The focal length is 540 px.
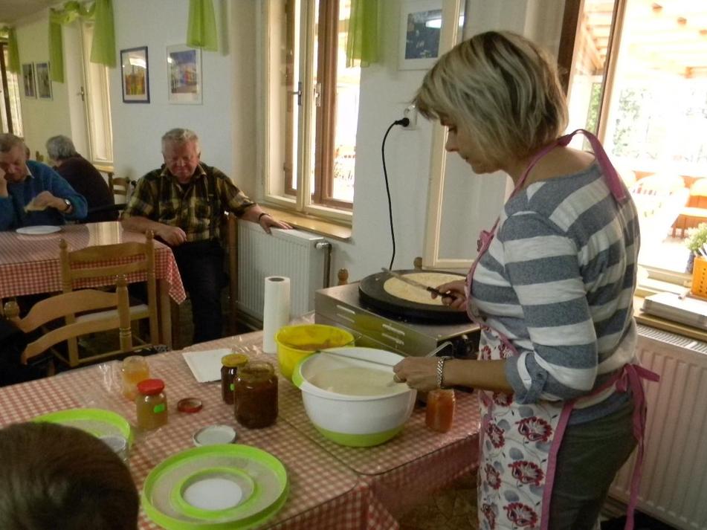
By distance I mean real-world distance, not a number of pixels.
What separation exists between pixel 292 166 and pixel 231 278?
778mm

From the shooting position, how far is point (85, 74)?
5.12 m

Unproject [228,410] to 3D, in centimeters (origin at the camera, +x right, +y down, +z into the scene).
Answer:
(-25, 29, 109)

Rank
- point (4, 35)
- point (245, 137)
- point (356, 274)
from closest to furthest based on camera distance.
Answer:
point (356, 274)
point (245, 137)
point (4, 35)

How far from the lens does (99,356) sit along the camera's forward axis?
1.97 metres

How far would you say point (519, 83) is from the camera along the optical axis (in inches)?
30.7

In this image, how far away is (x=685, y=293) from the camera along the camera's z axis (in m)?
1.74

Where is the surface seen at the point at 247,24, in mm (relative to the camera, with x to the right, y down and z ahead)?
(-613, -1392, 3133)

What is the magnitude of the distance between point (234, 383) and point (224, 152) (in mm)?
2495

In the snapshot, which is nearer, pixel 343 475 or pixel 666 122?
pixel 343 475

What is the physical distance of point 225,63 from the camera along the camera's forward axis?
315 centimetres

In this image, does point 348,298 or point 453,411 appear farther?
point 348,298

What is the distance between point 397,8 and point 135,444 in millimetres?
2006

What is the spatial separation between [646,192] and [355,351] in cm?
142

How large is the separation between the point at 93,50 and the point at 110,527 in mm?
4594

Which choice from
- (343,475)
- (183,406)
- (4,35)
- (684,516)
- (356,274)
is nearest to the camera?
(343,475)

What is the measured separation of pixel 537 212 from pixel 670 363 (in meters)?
1.09

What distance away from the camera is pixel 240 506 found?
79 cm

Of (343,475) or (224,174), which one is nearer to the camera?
(343,475)

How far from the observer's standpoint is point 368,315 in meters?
1.23

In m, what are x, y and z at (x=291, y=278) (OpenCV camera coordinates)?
(-0.33, 0.07, 2.90)

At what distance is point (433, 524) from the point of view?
67.8 inches

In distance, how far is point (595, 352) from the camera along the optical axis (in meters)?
0.74
